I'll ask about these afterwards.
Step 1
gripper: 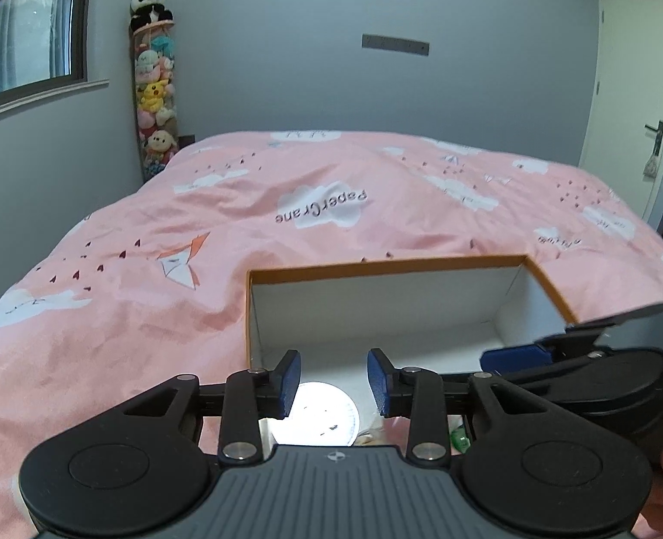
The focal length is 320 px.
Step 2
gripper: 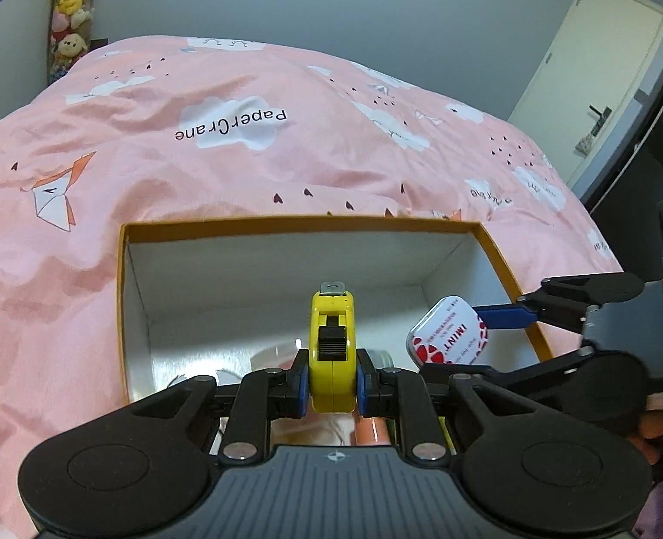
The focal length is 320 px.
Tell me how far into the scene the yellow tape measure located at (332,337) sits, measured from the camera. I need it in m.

~0.129 m.

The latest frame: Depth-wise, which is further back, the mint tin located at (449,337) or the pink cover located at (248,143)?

The pink cover.

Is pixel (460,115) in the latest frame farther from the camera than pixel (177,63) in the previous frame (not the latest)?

No.

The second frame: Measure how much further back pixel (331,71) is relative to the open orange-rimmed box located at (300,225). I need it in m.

~0.597 m.

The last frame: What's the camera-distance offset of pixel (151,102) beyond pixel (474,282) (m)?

~0.098 m.

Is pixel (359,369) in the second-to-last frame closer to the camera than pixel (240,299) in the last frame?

No.

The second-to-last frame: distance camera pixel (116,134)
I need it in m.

~1.446 m.

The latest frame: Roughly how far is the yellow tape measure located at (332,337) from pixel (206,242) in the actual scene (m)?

~0.104 m.

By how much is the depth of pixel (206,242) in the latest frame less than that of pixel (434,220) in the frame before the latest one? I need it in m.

0.368 m.

